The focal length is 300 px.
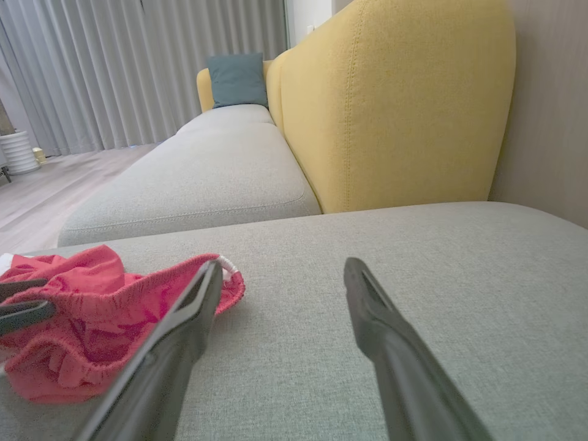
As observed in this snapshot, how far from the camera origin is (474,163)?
0.55 m

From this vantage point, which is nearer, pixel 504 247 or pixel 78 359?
pixel 78 359

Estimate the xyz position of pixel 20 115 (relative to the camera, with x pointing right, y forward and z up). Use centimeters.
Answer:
(-299.3, 315.3, 116.1)

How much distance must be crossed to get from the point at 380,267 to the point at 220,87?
2.62 m

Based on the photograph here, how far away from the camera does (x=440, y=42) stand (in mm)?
469

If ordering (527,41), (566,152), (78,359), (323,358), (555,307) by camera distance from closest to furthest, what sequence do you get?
(78,359) < (323,358) < (555,307) < (566,152) < (527,41)

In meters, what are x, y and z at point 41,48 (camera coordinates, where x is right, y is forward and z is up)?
(-2.629, 3.050, 1.804)

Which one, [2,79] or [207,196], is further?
[2,79]

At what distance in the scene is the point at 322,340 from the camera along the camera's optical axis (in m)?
0.21

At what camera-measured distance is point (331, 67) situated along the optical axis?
531mm

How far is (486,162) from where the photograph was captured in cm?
55.7

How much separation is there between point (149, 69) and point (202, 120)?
2.04 metres

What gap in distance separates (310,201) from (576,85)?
445 millimetres

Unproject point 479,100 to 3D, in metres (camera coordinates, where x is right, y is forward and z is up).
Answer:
(0.296, 0.506, 0.191)

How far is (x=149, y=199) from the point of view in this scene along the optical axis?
62.4 centimetres

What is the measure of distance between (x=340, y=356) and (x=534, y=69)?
57.1 cm

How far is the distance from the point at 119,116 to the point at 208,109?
1.45m

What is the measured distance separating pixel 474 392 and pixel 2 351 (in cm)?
29.8

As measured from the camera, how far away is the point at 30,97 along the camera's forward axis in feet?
10.48

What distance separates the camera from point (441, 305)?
0.799 feet

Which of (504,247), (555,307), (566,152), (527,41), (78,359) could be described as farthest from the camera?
(527,41)

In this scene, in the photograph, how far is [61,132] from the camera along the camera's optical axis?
11.075ft

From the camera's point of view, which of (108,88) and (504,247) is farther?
(108,88)
